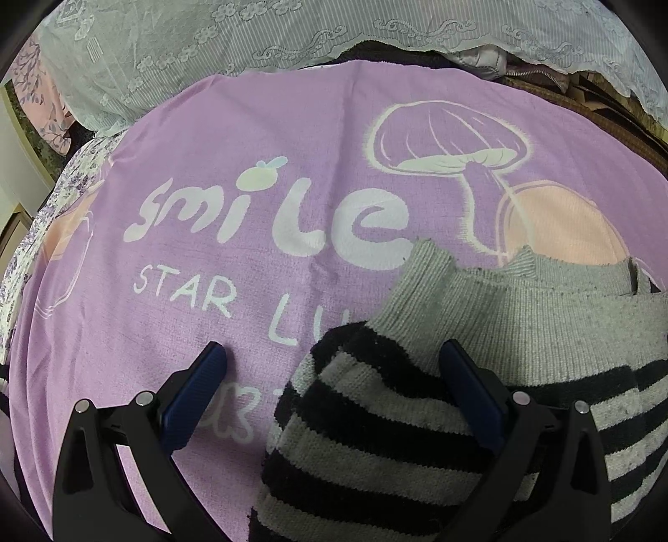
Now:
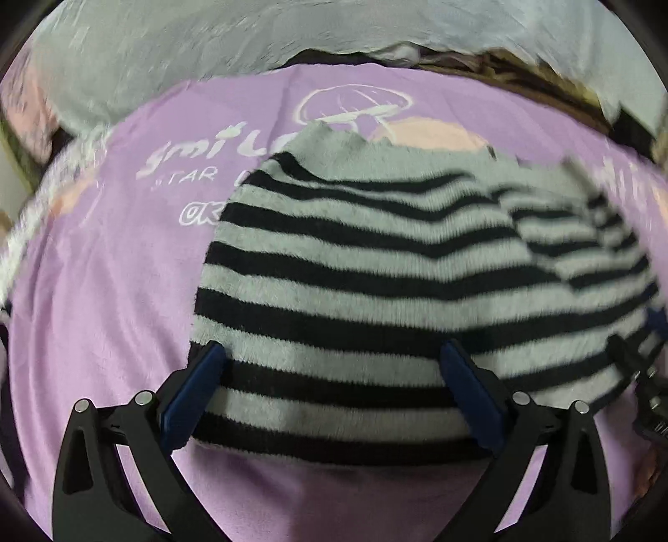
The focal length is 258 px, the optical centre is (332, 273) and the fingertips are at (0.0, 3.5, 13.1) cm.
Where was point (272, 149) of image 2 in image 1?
[334, 230]
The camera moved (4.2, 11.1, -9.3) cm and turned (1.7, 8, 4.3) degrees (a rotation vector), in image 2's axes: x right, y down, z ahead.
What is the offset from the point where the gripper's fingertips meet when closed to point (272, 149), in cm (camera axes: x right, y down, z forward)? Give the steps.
Same point in image 1: (334, 230)
Lens distortion: too large to triangulate
Estimated depth ≈ 24.5 cm
Right of the camera ≈ -6.4 cm
Down from the camera ≈ -13.2 cm
Offset = (right, down, depth) - fingertips = (-6.4, -13.2, 24.5) - (0.0, 3.5, 13.1) = (-6.4, -16.7, 11.4) cm
If I closed now, would that point be between the fingertips? no
